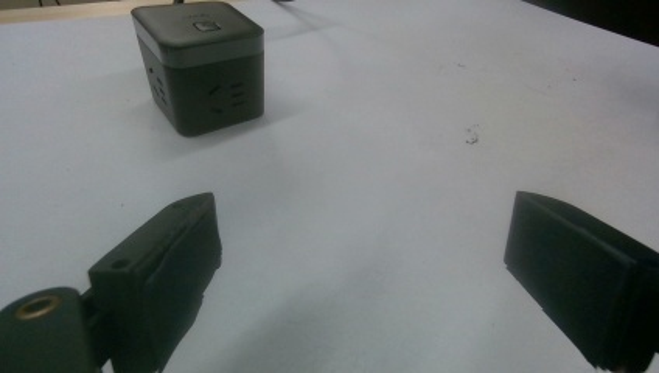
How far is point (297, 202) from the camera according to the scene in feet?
0.593

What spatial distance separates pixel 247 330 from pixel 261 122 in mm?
139

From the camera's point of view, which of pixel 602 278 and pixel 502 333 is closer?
pixel 602 278

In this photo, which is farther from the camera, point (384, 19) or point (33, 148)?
point (384, 19)

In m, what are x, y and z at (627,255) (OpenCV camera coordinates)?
(0.054, 0.012, 0.060)

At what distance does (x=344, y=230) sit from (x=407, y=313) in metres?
0.049

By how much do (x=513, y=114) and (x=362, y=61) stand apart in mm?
139

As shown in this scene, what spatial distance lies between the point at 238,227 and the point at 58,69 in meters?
0.201

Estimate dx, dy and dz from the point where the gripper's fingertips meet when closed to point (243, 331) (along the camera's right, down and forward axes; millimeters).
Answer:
(-43, 49, 17)

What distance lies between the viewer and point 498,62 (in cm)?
35.6

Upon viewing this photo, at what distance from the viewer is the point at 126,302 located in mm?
55

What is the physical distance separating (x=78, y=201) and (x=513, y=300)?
0.213 meters

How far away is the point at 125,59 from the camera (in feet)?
0.859

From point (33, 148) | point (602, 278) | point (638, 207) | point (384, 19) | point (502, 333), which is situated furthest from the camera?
point (384, 19)

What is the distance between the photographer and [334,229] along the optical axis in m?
0.172

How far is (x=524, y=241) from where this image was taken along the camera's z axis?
0.084m

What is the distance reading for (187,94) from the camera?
0.610 feet

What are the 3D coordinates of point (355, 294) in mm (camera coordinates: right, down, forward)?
(11, 47, 148)

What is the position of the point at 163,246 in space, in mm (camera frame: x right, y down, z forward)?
(-31, 11, 62)

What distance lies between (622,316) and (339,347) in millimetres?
95

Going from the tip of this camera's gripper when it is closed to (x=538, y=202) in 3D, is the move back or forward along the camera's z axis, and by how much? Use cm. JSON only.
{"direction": "back", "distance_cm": 3.3}

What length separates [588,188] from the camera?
8.86 inches

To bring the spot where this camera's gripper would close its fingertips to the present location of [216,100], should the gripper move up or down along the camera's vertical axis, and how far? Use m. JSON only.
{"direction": "up", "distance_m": 0.059}

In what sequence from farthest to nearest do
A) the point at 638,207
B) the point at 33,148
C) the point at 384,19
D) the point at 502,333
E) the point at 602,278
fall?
the point at 384,19, the point at 638,207, the point at 33,148, the point at 502,333, the point at 602,278

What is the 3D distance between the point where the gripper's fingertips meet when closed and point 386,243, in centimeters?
6.3

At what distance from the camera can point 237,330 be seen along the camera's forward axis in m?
0.131

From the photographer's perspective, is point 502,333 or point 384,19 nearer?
point 502,333
